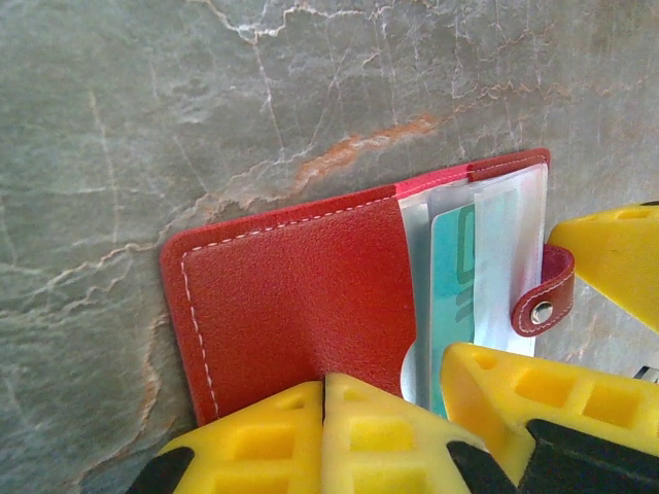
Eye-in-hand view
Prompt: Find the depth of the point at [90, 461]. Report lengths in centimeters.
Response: 6.8

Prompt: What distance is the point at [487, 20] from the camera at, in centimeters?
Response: 12.9

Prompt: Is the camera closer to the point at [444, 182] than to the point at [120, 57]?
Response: no

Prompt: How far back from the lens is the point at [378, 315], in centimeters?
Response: 10.3

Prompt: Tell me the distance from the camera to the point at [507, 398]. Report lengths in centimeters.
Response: 8.5

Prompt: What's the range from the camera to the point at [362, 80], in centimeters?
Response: 9.7

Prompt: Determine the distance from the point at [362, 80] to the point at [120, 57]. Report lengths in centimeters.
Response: 5.5

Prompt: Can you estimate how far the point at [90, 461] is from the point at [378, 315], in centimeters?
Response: 6.7

